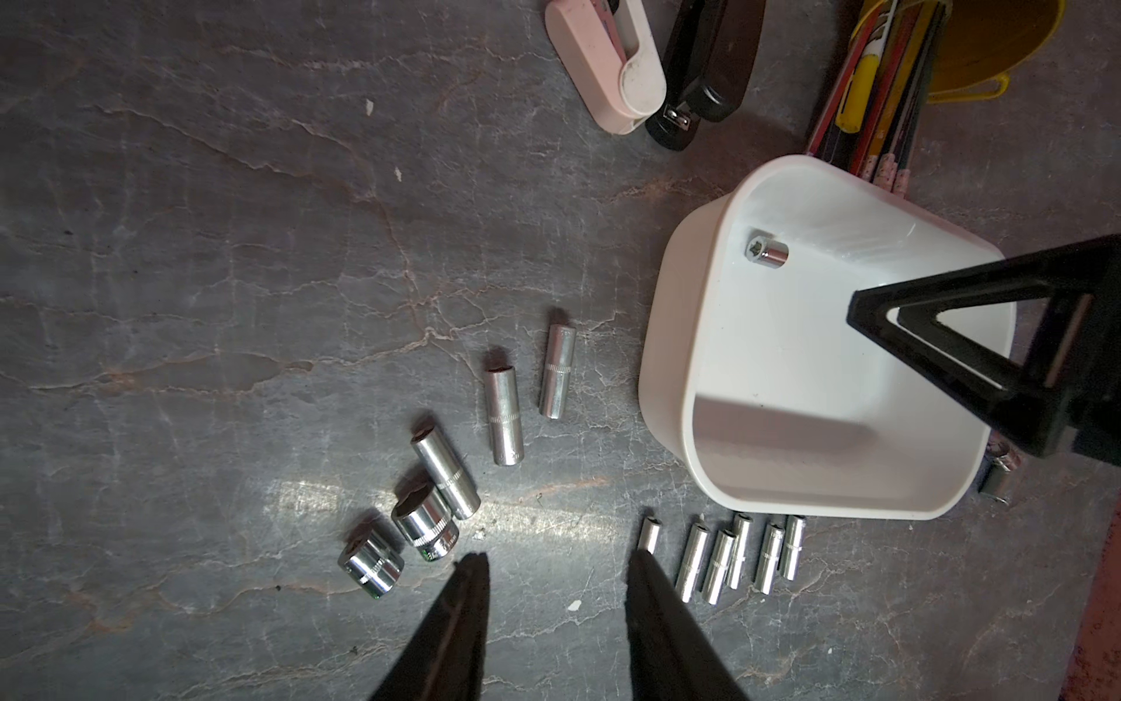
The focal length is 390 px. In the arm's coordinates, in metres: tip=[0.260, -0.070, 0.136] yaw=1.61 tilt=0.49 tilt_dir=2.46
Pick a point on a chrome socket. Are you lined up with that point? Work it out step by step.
Chrome socket: at (445, 468)
Going straight down, the gripper lands at: (478, 420)
Error right in the picture ≈ -0.019 m
Error up in the picture ≈ -0.017 m
Picture right, in the arm's axes = (cos(yaw), sin(yaw)) = (cos(1.61), sin(1.61)) = (-0.039, 0.999)
Picture up, in the arm's axes = (-sin(yaw), cos(yaw)) = (-0.999, -0.039)
Move = error right · picture right + error up · picture up = -0.019 · (-0.039, 0.999) + (-0.017) · (-0.999, -0.039) = (0.018, -0.018) m
New position = tip + move = (0.260, -0.070) + (0.018, -0.018) = (0.278, -0.088) m
Distance to move = √(0.018² + (-0.018)²) = 0.025 m
Lined up (within 0.02 m)? 0.025 ≥ 0.02, so no
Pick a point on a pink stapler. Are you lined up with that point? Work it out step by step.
Pink stapler: at (605, 47)
Going straight down, the gripper lands at: (478, 420)
Error right in the picture ≈ 0.062 m
Error up in the picture ≈ 0.177 m
Picture right, in the arm's axes = (cos(yaw), sin(yaw)) = (cos(1.61), sin(1.61)) = (-0.039, 0.999)
Picture up, in the arm's axes = (-sin(yaw), cos(yaw)) = (-0.999, -0.039)
Move = error right · picture right + error up · picture up = 0.062 · (-0.039, 0.999) + 0.177 · (-0.999, -0.039) = (-0.179, 0.055) m
New position = tip + move = (0.260, -0.070) + (-0.179, 0.055) = (0.081, -0.015) m
Distance to move = √((-0.179)² + 0.055²) = 0.187 m
Lined up (within 0.02 m)? 0.187 ≥ 0.02, so no
